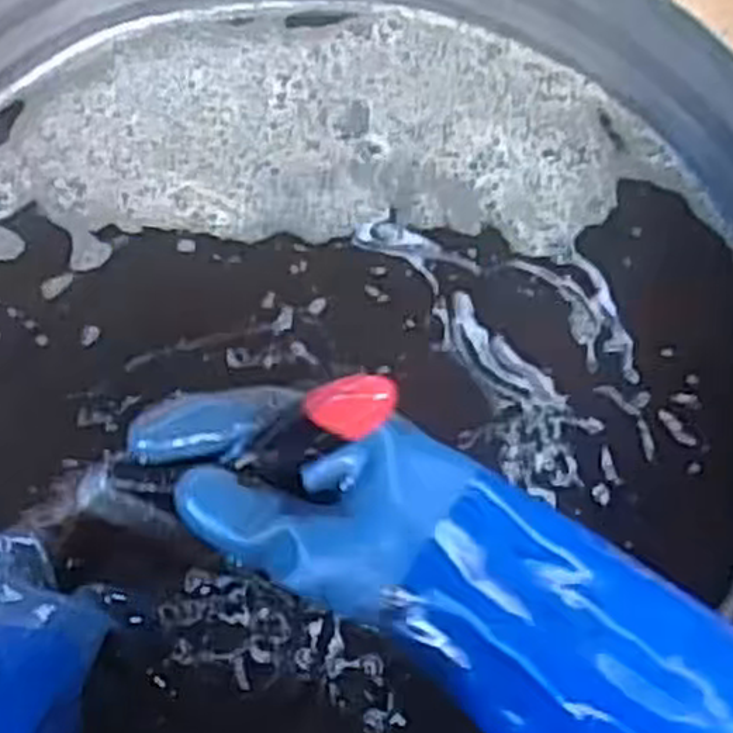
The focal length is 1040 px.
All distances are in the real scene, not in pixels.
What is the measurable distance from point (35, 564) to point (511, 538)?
0.645 ft

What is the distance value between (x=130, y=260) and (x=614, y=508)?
1.029 feet

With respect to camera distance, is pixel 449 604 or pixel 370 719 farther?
pixel 370 719

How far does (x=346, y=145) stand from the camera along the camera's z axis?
26.44 inches

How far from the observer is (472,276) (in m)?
0.640

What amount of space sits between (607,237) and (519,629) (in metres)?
0.358

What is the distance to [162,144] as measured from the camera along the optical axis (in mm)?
654

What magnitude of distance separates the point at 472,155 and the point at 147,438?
1.141 feet

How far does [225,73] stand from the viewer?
2.238 ft

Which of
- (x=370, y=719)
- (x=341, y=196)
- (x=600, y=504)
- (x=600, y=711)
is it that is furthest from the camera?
(x=341, y=196)

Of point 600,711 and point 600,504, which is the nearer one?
point 600,711

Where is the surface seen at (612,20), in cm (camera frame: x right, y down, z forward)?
(14.4, -20.2, 66.3)

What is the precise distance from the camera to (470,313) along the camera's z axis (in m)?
0.629

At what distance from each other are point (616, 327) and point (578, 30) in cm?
19.0

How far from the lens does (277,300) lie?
624 mm

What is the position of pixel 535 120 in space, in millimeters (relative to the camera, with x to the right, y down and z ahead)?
(104, -152, 690)

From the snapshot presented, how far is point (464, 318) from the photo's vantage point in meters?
0.627

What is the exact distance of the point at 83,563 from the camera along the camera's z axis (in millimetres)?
437

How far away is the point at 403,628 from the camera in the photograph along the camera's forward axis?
36.1 cm

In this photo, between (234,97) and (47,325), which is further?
(234,97)

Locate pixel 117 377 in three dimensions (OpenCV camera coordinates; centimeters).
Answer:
(-14.4, 0.7, 59.1)

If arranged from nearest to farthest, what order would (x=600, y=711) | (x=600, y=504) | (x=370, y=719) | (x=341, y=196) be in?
(x=600, y=711)
(x=370, y=719)
(x=600, y=504)
(x=341, y=196)

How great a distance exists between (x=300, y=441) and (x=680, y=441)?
1.007 feet
